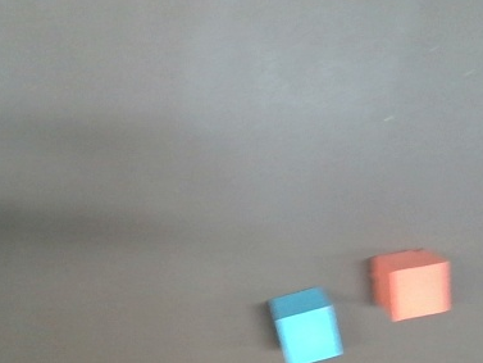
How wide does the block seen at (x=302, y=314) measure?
Best guess: 6.4 cm.

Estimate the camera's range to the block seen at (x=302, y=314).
Somewhere near 53.2 cm.

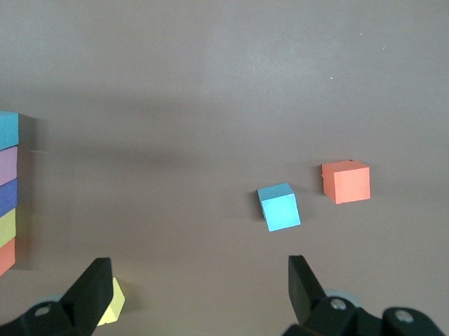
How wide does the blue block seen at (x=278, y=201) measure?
Best guess: 5.9 cm.

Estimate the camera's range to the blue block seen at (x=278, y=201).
Somewhere near 52.0 cm.

